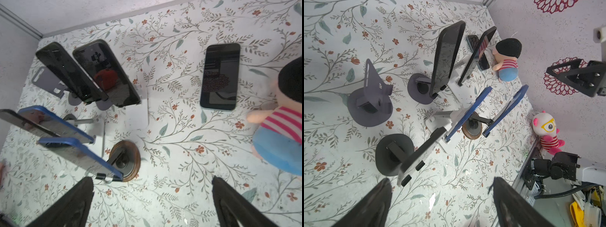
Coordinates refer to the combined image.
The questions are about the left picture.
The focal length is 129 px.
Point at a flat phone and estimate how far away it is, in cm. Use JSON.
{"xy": [220, 76], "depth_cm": 28.4}
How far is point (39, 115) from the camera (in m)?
0.243
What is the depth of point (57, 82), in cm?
39.1
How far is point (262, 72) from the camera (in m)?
0.265
